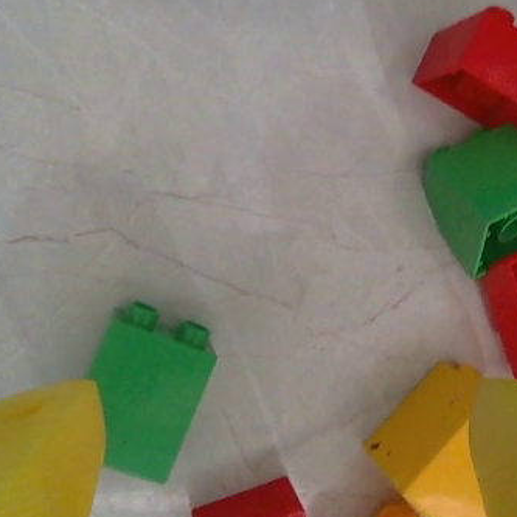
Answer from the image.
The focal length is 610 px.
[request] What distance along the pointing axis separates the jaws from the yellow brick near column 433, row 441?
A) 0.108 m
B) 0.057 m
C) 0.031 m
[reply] B
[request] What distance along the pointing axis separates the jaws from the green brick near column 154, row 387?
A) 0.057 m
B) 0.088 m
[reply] A
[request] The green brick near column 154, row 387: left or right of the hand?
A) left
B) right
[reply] A
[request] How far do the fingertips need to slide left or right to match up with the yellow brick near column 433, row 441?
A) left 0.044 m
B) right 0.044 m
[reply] B
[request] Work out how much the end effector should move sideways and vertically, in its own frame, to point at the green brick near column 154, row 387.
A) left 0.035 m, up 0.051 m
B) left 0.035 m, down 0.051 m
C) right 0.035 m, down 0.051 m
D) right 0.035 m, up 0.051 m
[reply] B
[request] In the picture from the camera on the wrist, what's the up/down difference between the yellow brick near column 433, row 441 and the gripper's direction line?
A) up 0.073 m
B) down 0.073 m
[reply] B
